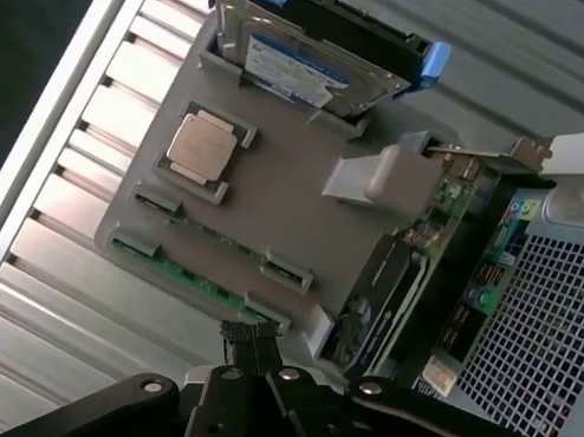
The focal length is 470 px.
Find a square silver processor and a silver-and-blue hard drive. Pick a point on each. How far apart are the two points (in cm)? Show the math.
Square silver processor: pixel (201, 145), depth ≈ 34.5 cm
Silver-and-blue hard drive: pixel (303, 71), depth ≈ 26.5 cm
Gap in the image plane ≈ 7.3 cm
Depth gap = 34.5 - 26.5 = 8.0 cm
Straight-line distance = √(gap in the image plane² + depth gap²) = √(7.3² + 8.0²) = 10.8 cm
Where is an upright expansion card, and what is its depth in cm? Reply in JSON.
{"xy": [404, 276], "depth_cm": 28.1}
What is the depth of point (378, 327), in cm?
28.2
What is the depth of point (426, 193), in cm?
21.8
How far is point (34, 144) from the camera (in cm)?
37.0
